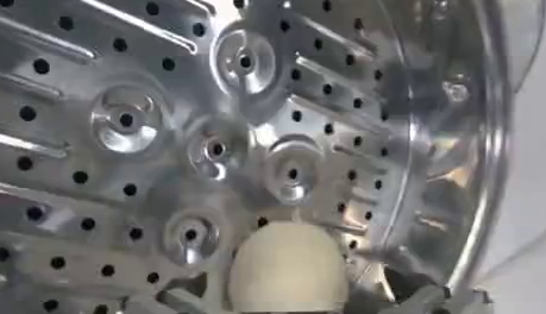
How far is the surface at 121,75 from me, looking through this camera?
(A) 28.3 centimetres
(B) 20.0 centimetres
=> (B) 20.0 centimetres
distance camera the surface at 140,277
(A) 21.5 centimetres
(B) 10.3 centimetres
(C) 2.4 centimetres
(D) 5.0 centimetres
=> (A) 21.5 centimetres
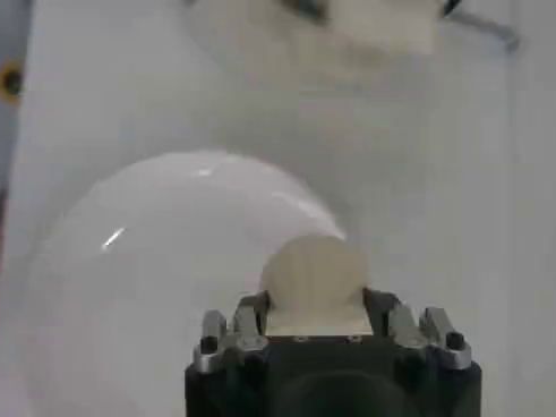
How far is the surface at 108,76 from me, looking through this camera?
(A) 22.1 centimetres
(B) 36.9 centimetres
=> (B) 36.9 centimetres
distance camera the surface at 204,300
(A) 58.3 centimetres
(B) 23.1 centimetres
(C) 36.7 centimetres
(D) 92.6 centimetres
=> (C) 36.7 centimetres
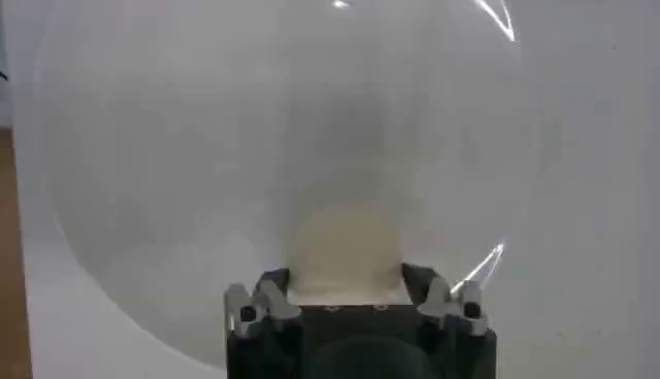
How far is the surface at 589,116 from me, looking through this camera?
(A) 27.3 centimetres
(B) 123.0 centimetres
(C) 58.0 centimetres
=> (A) 27.3 centimetres
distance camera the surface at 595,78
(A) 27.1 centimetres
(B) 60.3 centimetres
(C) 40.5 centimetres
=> (A) 27.1 centimetres
